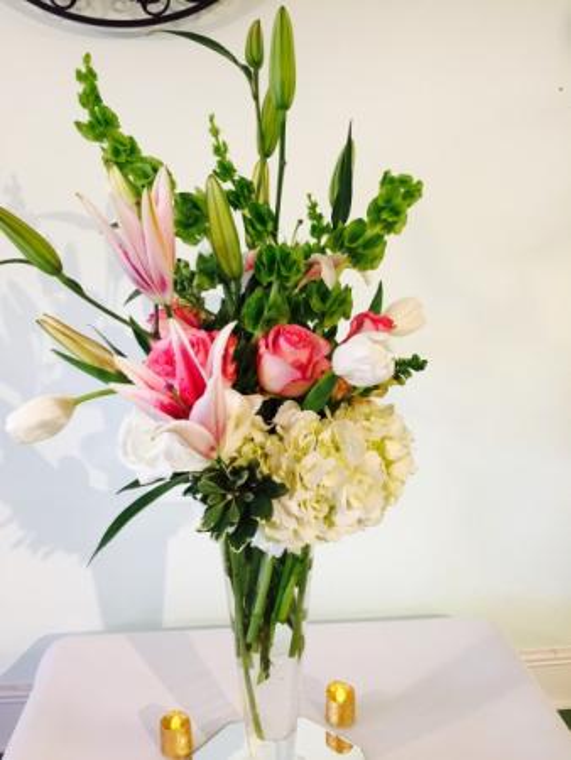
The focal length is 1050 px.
dist the lily bud at (282,61) to the pink lily at (193,397): 34.3 centimetres
pixel (173,98)-the white hydrangea closer to camera: the white hydrangea
farther object (the green flower stem at (242,639) | the pink lily at (193,397)): the green flower stem
depth reading for the green foliage at (132,156): 101.4 centimetres
estimated depth of pixel (274,380): 100.9 centimetres
the green foliage at (132,156) → the green flower stem at (242,639) length: 53.0 centimetres
depth offset pixel (51,75) relative to the lily bud at (282,61): 37.7 centimetres
3D dist the white hydrangea at (331,470) to pixel (274,380): 10.1 centimetres
